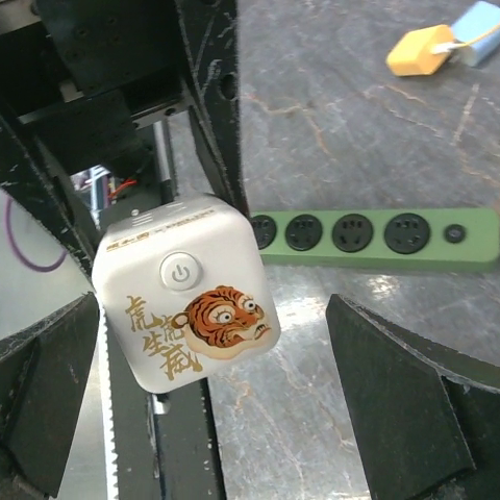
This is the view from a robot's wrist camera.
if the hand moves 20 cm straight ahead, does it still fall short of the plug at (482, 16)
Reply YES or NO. YES
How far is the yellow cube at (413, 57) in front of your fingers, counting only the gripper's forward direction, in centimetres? 30.3 cm
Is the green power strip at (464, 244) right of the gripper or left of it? right
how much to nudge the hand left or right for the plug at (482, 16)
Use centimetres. right by 24.8 cm
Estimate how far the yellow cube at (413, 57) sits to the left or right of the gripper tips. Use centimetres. right by 18.8 cm
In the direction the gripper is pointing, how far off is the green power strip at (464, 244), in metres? 0.128 m
